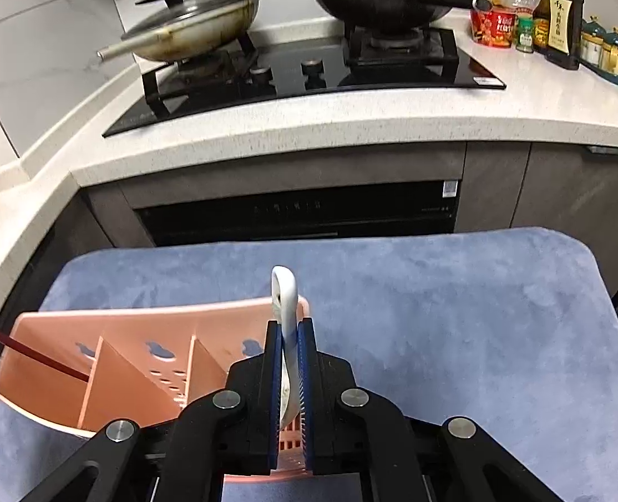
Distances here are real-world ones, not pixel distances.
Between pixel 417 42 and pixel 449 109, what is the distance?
0.276m

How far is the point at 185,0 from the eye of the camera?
0.552 meters

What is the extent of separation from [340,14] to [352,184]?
358 millimetres

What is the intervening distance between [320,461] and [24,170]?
745mm

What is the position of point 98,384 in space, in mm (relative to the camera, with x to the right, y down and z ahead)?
(-119, 77, 159)

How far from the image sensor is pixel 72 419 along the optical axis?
0.172 metres

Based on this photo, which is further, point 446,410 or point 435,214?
point 435,214

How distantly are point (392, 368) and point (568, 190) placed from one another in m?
0.517

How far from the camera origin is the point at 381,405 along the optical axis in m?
0.076

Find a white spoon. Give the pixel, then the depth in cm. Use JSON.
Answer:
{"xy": [284, 313], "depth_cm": 11.0}

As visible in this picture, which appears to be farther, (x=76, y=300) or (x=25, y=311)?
(x=25, y=311)

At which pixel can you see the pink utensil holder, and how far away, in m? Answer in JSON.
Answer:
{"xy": [133, 351], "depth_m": 0.180}

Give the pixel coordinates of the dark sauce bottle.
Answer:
[564,20]

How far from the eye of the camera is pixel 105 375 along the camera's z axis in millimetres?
166

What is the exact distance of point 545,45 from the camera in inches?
23.26

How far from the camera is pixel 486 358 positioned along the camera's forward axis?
0.248 metres

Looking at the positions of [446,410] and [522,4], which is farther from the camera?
[522,4]

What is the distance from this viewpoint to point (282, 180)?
53.1cm

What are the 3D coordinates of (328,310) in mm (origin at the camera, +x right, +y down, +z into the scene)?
(18, 54, 306)

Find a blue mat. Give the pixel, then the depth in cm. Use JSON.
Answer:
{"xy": [455, 318], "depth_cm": 27.9}

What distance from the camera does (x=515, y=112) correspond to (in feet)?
1.352
